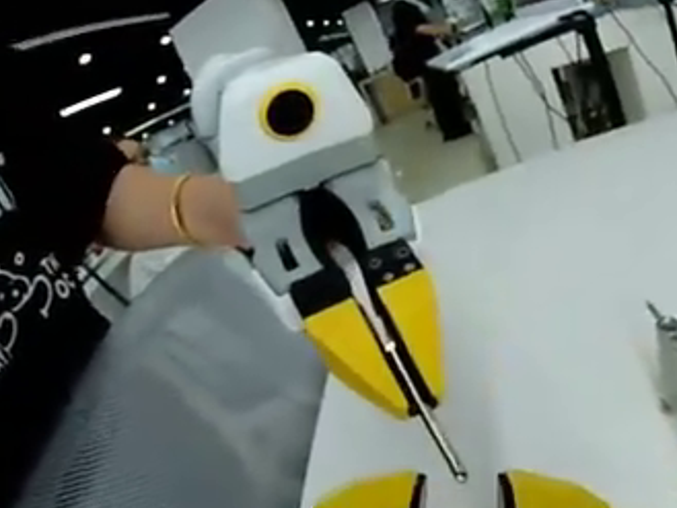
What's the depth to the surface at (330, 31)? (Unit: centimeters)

487.6 cm, roughly.

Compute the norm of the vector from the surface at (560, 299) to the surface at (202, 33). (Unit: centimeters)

Best guess: 431.5 cm.

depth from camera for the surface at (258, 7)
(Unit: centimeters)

The surface at (258, 7) sits about 364.2 cm away.

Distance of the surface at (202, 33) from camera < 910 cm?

yes

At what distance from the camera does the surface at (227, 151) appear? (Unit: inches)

It's 7.8 in away.

